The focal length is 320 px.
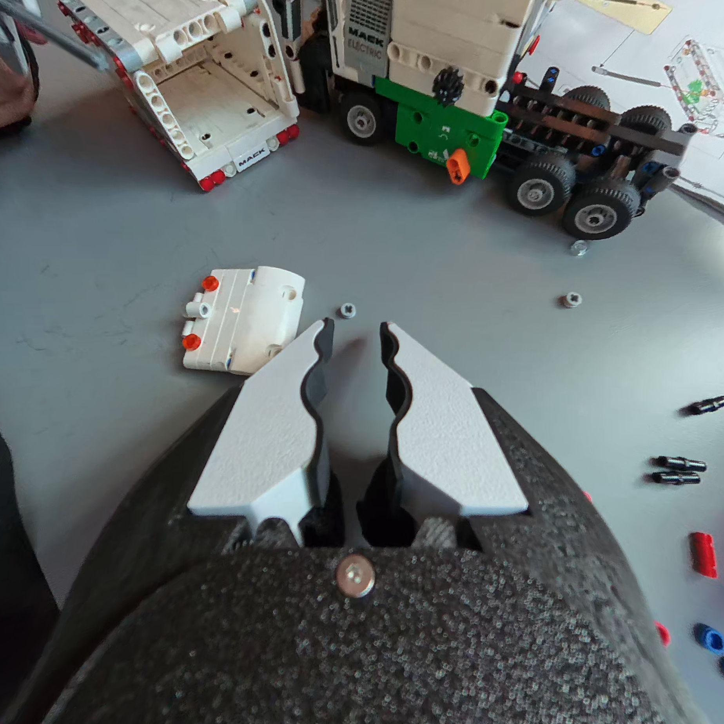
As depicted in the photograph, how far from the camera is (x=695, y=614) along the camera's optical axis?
0.407 feet

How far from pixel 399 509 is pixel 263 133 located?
219mm

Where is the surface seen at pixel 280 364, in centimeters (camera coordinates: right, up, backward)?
(-2.7, -0.1, -10.4)

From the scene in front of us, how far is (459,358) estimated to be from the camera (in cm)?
15.8

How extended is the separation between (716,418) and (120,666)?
22.0 centimetres

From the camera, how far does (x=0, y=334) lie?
16.6 cm

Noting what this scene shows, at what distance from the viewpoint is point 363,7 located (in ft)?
0.458

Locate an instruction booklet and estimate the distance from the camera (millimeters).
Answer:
(635, 42), 214 millimeters

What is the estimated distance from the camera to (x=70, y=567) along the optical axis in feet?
0.437

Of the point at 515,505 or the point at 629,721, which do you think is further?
the point at 515,505

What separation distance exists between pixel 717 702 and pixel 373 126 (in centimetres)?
29.8

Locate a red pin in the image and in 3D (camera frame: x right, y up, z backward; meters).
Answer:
(703, 555), at (0.136, -0.077, -0.127)

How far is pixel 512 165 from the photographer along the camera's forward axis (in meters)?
0.180

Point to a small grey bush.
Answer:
(347, 310)

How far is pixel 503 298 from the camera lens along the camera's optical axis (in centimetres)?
16.7

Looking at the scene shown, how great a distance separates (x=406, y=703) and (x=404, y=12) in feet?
0.686

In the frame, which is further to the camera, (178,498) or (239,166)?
(239,166)

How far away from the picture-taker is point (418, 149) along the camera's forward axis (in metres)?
0.179

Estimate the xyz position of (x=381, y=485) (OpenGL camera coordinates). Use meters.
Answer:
(0.009, -0.055, -0.140)

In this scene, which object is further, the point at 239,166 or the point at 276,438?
the point at 239,166
